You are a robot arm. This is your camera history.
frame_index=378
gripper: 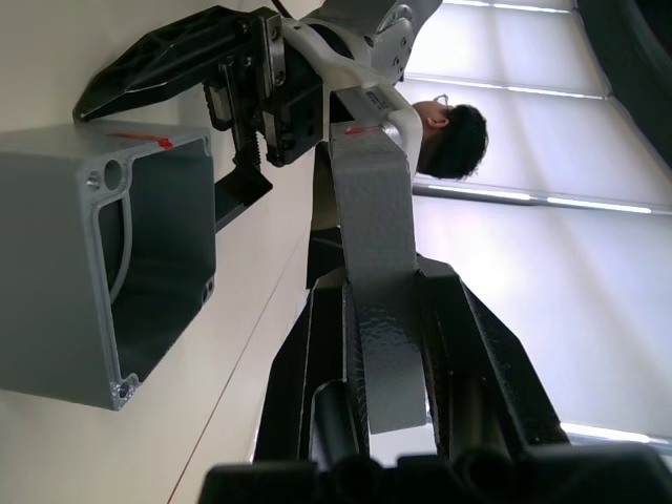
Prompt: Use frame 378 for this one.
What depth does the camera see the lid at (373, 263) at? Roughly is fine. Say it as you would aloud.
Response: nine centimetres

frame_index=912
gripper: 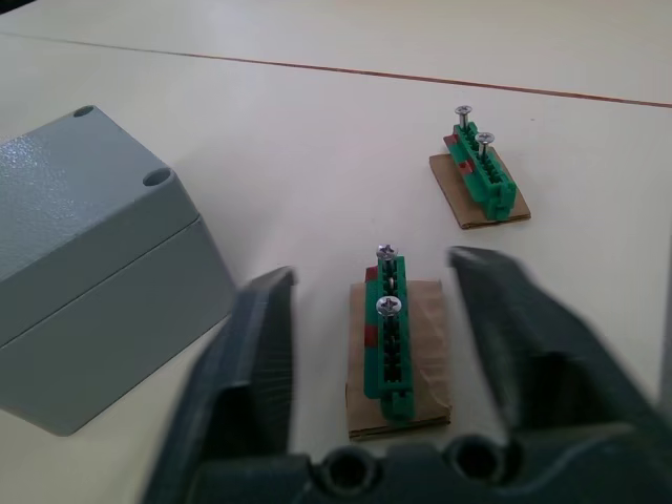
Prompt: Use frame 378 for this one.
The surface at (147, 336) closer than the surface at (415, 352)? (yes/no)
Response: no

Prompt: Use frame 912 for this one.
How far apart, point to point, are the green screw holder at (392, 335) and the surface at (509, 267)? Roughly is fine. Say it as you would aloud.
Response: four centimetres

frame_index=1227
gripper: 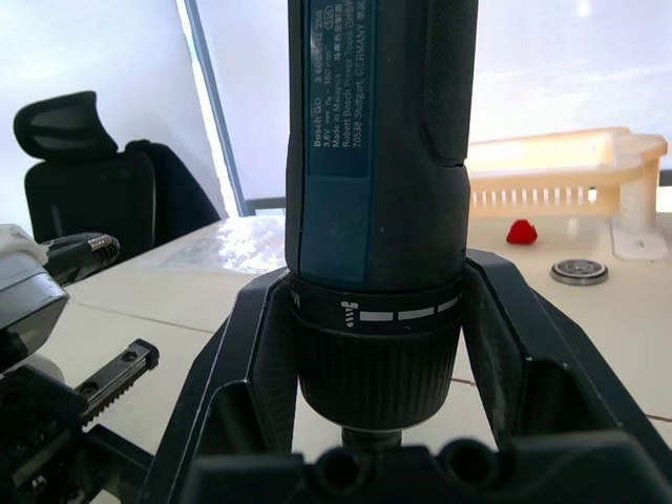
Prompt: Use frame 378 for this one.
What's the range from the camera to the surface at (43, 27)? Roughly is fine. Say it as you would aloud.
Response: fourteen centimetres

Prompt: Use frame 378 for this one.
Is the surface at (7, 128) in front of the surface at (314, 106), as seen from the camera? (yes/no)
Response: yes

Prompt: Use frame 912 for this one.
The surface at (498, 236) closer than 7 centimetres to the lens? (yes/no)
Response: no

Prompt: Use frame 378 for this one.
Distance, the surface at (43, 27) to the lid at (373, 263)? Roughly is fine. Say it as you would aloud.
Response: fourteen centimetres

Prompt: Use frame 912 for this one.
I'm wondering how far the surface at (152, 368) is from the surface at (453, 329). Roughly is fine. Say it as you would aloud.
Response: ten centimetres

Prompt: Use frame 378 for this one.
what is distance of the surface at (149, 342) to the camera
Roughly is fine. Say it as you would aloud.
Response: sixteen centimetres

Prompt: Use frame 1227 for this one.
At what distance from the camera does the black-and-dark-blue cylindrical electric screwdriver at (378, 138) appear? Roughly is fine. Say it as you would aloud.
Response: seven centimetres

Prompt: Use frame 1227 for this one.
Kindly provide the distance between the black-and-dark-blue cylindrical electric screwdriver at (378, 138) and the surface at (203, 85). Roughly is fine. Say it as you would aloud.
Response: one hundred nine centimetres

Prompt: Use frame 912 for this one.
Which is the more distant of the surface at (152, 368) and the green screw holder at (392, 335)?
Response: the surface at (152, 368)

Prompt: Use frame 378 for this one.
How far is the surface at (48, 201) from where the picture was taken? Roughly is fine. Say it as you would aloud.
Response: ten centimetres

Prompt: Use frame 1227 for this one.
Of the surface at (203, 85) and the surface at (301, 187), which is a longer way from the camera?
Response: the surface at (203, 85)

